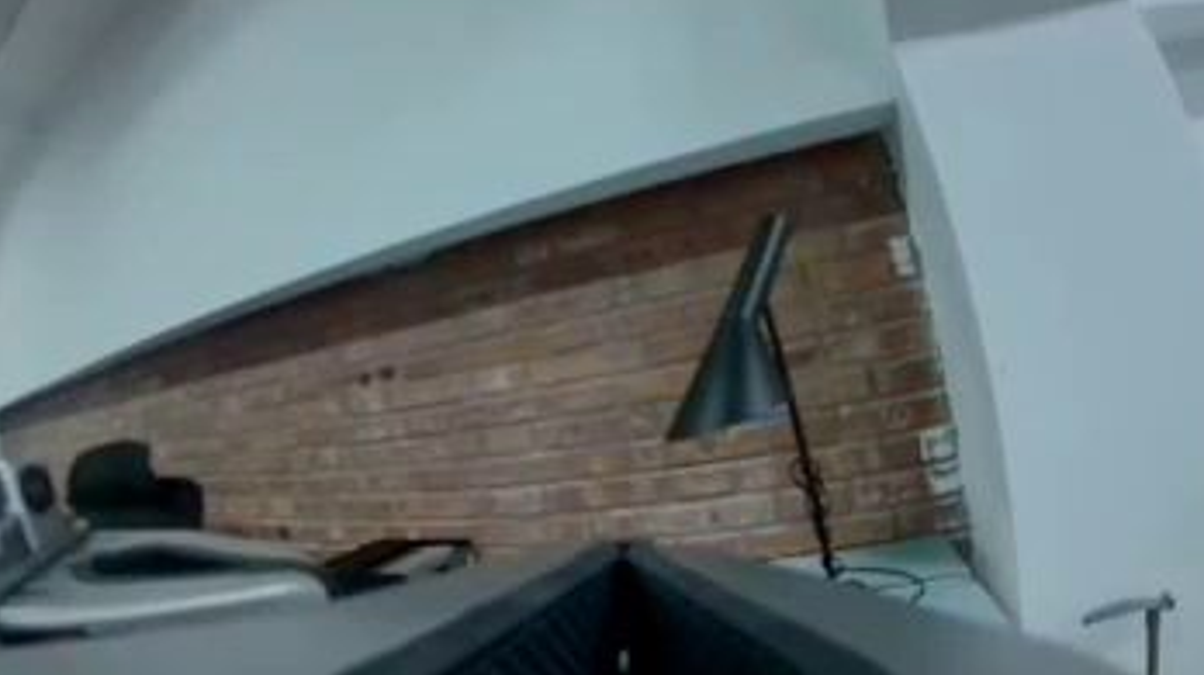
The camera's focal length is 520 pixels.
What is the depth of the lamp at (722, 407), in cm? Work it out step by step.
Physical size ≈ 13.3 cm
Endpoints: (675, 415), (795, 396)
Size in pixels = sqrt((795 - 675)^2 + (415 - 396)^2) = 121 px
Distance = focal length * physical size / size in pixels = 520 * 13.3 / 121 = 57.2 cm
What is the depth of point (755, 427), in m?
0.808
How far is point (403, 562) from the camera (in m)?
0.845
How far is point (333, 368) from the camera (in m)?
1.071
